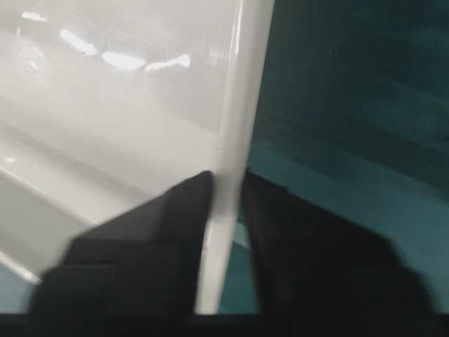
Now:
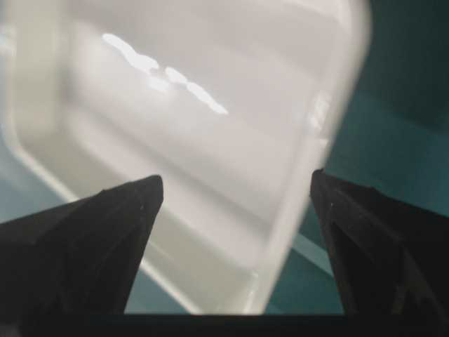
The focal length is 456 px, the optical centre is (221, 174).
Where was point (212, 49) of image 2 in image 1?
out of view
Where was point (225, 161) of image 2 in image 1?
[103, 145]
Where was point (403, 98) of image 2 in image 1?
[310, 16]
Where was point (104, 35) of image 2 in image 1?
out of view
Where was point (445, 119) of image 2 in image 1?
[372, 35]
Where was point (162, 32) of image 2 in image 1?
out of view
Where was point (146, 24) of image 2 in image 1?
out of view
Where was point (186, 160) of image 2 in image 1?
[57, 153]
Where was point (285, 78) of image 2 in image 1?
[145, 20]
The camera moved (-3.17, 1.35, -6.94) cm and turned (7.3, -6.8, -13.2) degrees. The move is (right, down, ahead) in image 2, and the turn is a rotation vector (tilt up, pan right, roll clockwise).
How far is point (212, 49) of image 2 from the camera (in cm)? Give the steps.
Same point in image 1: out of view, so can't triangulate
Depth by eye ≈ 28.1 cm
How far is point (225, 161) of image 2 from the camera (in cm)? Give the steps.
Same point in image 1: (103, 145)
Lens distortion: small
Corrected for the turn = (103, 145) rotated by (-7.3, 6.8, 13.2) degrees = (162, 183)
Disparity in x = 162 - 225 = -63 px
Pixels from centre = 162 - 221 = -59 px
Depth = (focal length × move right - pixels from centre × move ahead) / disparity = (456 × (-3.17) - (-59) × (-6.94)) / (-63) = (-1445.52 - 409.46) / (-63) = -1854.98 / (-63) = 29.4 cm
